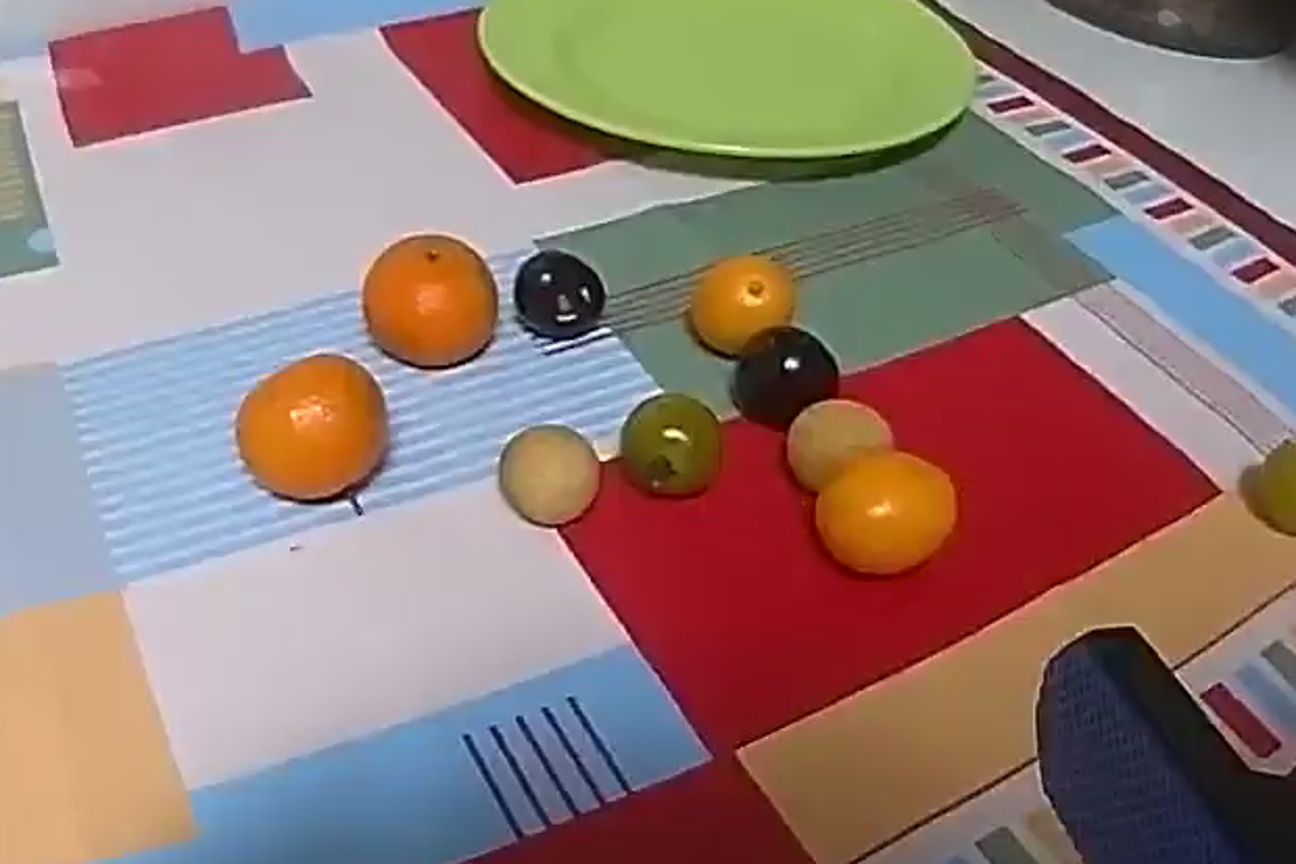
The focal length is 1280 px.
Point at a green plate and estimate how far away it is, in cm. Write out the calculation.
Location: (750, 55)
Edge pixels: (481, 32), (972, 73)
Size in pixels = √((972 - 481)² + (73 - 32)²) = 493 px
True size ≈ 21.7 cm
Distance = focal length · true size / size in pixels = 1280 · 21.7 / 493 = 56.3 cm
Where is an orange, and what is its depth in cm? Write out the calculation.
Location: (309, 433)
Edge pixels: (248, 471), (380, 392)
Size in pixels = √((380 - 248)² + (471 - 392)²) = 154 px
True size ≈ 4.0 cm
Distance = focal length · true size / size in pixels = 1280 · 4.0 / 154 = 33.2 cm
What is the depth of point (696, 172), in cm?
49.3
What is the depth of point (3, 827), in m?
0.249
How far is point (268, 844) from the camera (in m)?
0.252
